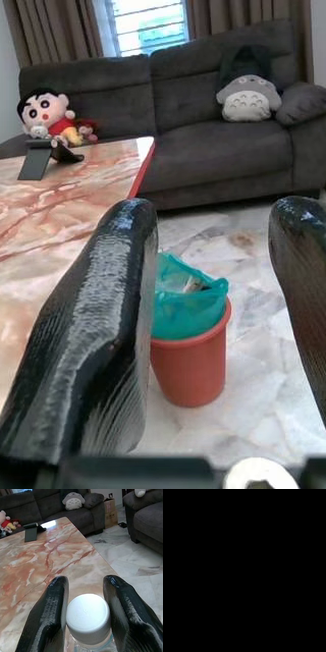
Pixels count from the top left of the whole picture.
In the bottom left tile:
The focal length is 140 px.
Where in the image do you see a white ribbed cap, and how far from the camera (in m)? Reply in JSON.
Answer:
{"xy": [88, 617], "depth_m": 0.078}

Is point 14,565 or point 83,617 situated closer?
point 83,617

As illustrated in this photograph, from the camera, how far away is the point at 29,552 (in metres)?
0.52

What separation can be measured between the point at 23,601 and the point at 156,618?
0.31 m

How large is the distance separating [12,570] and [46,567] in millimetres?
132

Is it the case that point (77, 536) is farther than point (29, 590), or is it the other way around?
point (77, 536)

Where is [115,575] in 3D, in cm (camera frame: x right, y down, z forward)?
(7.6, 1.0, 31.0)

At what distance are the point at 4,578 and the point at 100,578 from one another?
0.30 meters

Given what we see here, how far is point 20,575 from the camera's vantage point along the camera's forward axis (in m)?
0.41

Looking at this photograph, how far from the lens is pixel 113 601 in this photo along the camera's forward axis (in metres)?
0.08

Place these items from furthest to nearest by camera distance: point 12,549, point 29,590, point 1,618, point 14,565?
point 12,549 → point 14,565 → point 29,590 → point 1,618

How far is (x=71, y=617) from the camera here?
0.08m

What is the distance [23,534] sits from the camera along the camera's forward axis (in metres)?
0.73

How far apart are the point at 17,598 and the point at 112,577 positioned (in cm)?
30.3

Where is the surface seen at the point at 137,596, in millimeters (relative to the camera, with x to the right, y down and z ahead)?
(27, 13, 69)

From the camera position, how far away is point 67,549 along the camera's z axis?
18.44 inches

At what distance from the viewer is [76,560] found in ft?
1.31

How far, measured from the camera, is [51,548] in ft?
1.65
